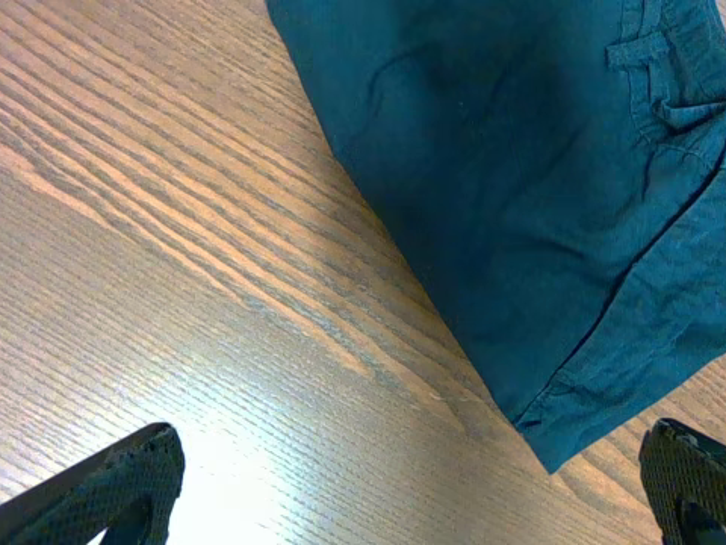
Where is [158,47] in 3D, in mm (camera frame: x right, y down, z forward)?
(-112, -124, 283)

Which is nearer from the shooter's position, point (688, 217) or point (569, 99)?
point (688, 217)

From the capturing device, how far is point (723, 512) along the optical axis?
6.6cm

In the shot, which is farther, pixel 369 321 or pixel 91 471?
pixel 369 321

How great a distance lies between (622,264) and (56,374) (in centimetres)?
29.8

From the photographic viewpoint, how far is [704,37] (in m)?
0.27

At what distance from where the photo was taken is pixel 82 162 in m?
0.27

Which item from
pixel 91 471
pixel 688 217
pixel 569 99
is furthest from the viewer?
pixel 569 99

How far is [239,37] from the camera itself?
0.29 m

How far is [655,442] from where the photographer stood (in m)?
0.09

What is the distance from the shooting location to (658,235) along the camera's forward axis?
0.25m

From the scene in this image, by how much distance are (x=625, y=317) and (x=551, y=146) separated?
4.12 inches

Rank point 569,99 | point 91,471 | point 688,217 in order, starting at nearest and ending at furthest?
point 91,471, point 688,217, point 569,99

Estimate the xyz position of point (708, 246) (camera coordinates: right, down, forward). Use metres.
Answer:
(0.189, -0.015, 0.249)

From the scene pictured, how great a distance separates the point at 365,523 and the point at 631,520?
0.16m

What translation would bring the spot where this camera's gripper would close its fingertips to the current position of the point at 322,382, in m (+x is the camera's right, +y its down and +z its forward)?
(-0.030, 0.025, 0.174)

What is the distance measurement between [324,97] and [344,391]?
158 millimetres

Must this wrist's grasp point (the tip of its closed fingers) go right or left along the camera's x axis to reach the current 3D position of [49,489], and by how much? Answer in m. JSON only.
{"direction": "left", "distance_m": 0.052}

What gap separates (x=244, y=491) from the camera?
0.848 feet

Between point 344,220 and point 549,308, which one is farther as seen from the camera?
point 344,220

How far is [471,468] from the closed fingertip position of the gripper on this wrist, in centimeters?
19.8

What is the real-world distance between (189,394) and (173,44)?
0.628 feet

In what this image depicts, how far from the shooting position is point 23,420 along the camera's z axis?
25.4 cm

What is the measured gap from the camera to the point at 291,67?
28.9cm

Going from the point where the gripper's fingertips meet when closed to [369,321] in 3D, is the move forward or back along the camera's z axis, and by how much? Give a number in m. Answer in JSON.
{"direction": "forward", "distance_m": 0.180}

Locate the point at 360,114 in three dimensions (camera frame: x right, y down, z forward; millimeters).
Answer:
(-1, -82, 257)

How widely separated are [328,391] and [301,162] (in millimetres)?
128
